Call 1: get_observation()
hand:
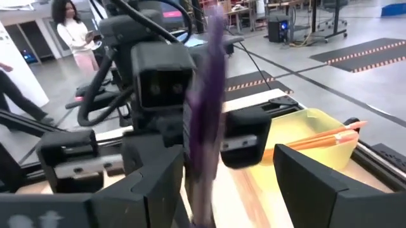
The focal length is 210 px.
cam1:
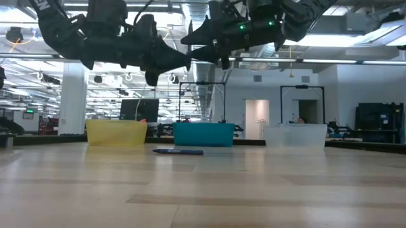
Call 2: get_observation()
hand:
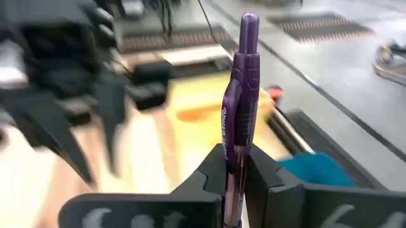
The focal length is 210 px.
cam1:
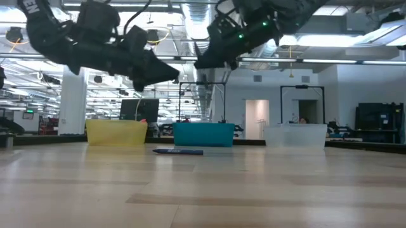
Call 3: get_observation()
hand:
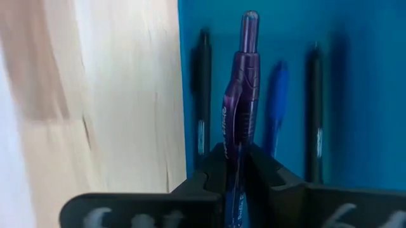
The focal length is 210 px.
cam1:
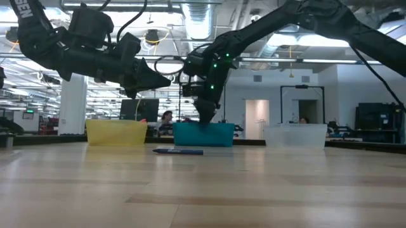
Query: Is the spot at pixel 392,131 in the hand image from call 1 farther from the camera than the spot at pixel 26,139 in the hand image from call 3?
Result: yes
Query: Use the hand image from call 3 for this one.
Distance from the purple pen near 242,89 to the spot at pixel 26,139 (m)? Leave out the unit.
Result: 0.14
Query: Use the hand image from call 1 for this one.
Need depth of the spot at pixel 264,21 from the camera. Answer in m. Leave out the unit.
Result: 5.27
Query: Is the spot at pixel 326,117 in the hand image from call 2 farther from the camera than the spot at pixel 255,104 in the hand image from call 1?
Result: yes
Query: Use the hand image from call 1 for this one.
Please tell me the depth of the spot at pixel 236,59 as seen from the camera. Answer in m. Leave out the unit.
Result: 4.19
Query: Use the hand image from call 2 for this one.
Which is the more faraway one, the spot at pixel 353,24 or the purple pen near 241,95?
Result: spot at pixel 353,24
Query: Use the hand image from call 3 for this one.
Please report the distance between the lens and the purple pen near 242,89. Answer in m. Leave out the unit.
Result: 0.08
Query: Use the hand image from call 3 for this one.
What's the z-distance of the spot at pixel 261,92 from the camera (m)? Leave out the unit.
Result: 0.15
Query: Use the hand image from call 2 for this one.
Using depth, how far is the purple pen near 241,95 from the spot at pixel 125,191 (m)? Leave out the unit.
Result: 0.29
